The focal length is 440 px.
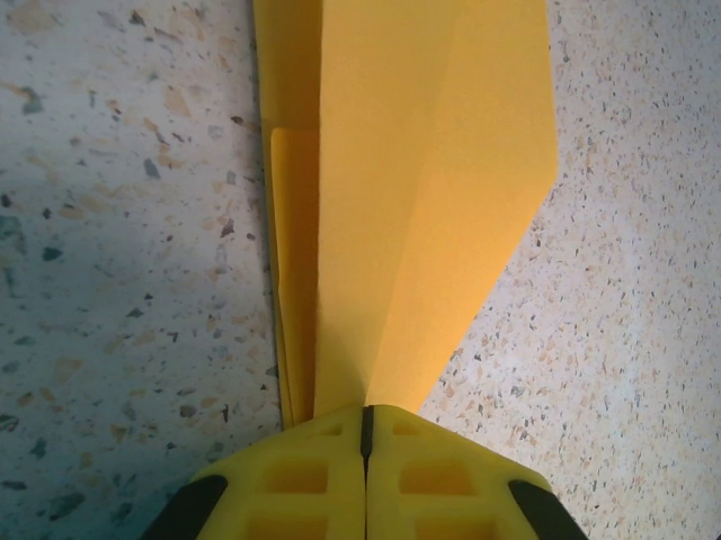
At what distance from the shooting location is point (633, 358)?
17.2 centimetres

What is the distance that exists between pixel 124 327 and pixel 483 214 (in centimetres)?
8.6

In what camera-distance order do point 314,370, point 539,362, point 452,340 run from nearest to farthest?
point 314,370
point 452,340
point 539,362

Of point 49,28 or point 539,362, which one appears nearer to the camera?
point 49,28

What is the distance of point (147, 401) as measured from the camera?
7.1 centimetres

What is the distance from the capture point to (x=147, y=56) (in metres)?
0.07

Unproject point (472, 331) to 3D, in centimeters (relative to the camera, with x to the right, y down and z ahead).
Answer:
(3.0, 1.6, 11.6)

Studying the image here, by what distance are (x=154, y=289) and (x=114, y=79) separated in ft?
0.11

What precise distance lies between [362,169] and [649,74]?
149 millimetres

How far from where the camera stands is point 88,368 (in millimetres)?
66

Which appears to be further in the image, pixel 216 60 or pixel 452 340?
pixel 452 340

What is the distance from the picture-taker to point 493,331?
121mm

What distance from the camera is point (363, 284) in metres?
0.09

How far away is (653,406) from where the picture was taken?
0.18 metres

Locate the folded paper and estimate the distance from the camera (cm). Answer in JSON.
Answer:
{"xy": [428, 169], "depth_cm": 10.2}

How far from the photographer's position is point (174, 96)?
7.1cm

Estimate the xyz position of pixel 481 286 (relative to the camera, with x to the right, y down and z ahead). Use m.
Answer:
(0.032, 0.005, 0.117)
